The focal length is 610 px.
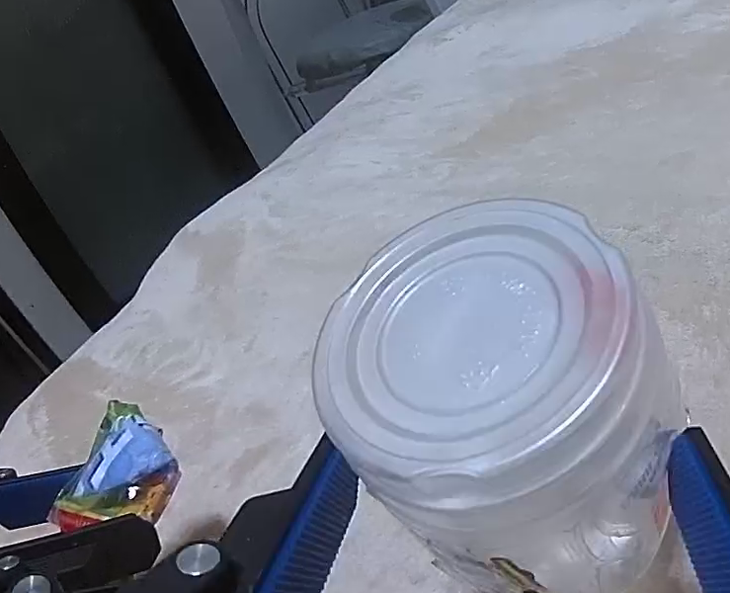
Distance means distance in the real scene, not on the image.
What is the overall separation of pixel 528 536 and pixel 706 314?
15.1 centimetres

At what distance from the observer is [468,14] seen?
2.361 ft

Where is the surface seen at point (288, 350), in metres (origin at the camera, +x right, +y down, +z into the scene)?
(-0.040, 0.027, 0.312)

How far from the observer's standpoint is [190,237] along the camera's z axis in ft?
1.584

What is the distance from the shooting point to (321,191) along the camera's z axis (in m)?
0.429

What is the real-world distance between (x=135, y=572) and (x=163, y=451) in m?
0.041

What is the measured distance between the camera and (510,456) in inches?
3.19

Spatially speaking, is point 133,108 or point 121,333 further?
point 133,108

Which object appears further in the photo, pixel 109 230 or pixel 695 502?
pixel 109 230

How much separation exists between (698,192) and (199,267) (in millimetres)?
333

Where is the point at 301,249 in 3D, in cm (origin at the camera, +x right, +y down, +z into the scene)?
(-3.9, -2.9, 37.4)

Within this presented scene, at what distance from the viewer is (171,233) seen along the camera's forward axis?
1.631m

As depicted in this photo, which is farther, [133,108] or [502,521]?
[133,108]

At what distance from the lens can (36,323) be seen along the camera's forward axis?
52.72 inches

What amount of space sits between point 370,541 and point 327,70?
130.3cm

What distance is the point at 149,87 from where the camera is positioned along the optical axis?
1529 millimetres

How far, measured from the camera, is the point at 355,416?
99mm

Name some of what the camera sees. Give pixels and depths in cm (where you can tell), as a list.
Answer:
- wrapper (121, 467): 18.2 cm
- clear plastic jar (507, 398)
